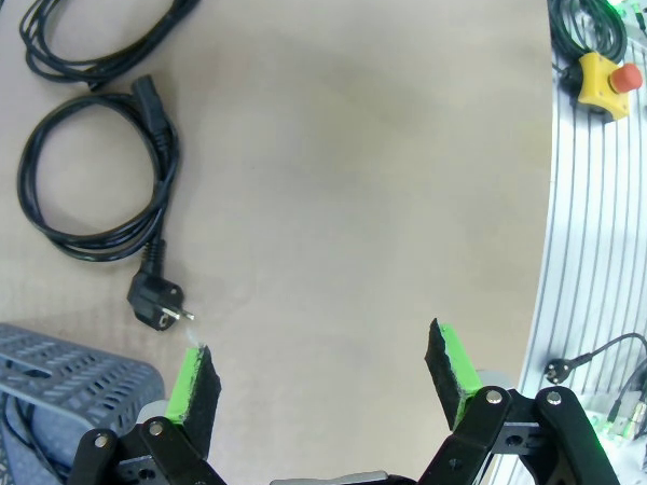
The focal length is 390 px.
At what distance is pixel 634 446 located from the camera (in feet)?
1.201

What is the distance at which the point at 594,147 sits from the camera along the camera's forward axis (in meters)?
0.458

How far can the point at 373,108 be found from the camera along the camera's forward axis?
0.972ft

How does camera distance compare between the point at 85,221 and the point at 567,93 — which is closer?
the point at 85,221

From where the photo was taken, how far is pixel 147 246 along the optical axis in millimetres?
281

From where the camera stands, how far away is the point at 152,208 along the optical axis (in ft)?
0.897

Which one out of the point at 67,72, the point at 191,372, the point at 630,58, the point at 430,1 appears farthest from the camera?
the point at 630,58

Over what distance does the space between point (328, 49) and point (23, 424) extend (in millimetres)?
453

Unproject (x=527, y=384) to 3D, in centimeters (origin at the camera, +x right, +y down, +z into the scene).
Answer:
(28.0, 19.4, 46.1)

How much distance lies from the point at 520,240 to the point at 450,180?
0.268 ft

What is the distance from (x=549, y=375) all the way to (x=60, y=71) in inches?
25.22

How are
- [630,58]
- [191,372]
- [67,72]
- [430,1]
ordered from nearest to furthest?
1. [191,372]
2. [67,72]
3. [430,1]
4. [630,58]

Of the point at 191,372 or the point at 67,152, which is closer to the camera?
the point at 191,372

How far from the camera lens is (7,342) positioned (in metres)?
0.241

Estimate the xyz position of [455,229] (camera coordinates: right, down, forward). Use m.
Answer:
(0.106, -0.011, 0.301)

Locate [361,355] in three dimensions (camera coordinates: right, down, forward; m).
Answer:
(0.030, 0.089, 0.300)

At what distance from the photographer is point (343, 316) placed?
0.979ft

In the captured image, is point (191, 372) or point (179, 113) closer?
point (191, 372)

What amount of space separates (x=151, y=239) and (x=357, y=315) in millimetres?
170

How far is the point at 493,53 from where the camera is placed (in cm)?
30.0

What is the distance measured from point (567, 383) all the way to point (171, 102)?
22.94 inches

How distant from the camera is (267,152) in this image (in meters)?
0.293

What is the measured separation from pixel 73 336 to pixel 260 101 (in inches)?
10.13
